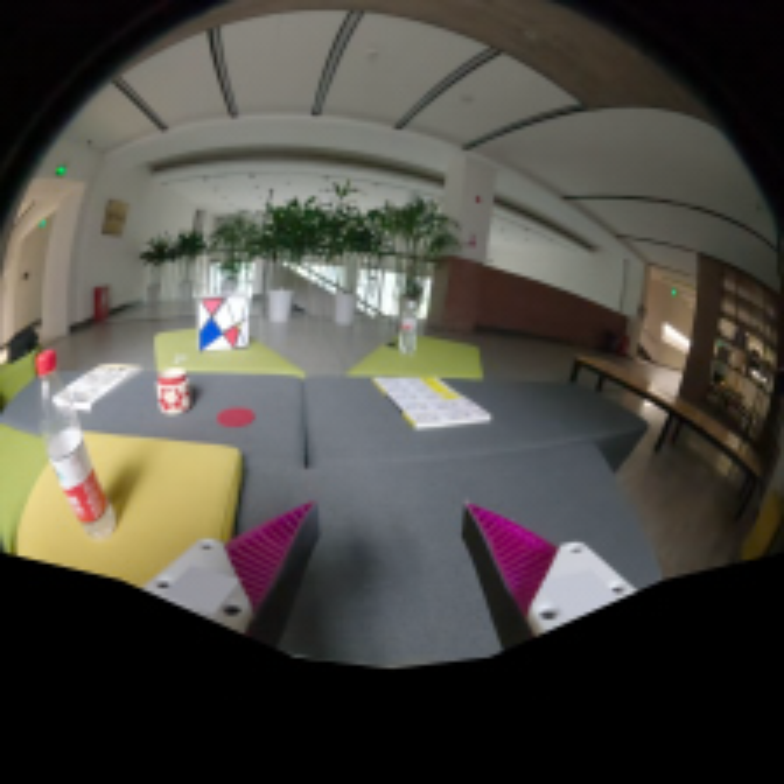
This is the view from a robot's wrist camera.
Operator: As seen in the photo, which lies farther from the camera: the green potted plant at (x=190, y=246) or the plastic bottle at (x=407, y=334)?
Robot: the green potted plant
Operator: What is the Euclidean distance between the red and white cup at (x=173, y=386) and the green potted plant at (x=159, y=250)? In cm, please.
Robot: 629.6 centimetres
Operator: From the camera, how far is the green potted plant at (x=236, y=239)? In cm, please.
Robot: 501.8 centimetres
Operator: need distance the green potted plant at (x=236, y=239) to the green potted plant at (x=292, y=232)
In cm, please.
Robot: 279.9 centimetres
